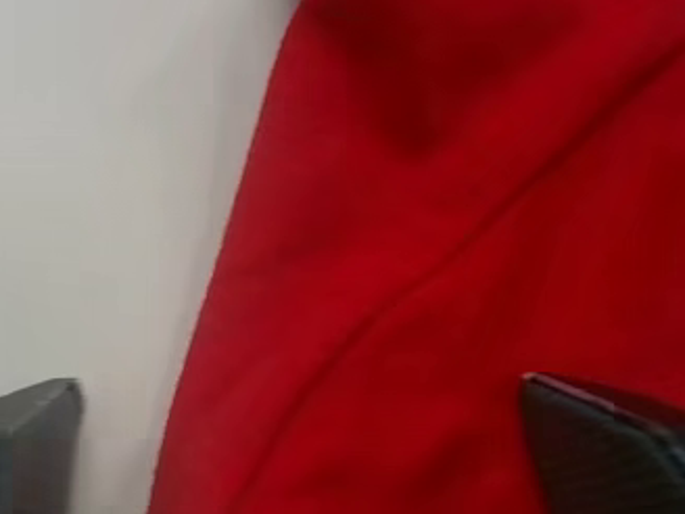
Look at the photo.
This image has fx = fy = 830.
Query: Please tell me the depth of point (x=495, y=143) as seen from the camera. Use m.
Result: Around 0.117 meters.
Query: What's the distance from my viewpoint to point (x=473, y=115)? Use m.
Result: Roughly 0.118 meters.
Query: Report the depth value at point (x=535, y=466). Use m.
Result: The camera is 0.097 meters from point (x=535, y=466).
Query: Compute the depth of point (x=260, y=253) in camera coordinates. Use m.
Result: Around 0.105 meters.
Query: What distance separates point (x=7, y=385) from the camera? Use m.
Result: Its depth is about 0.099 meters.
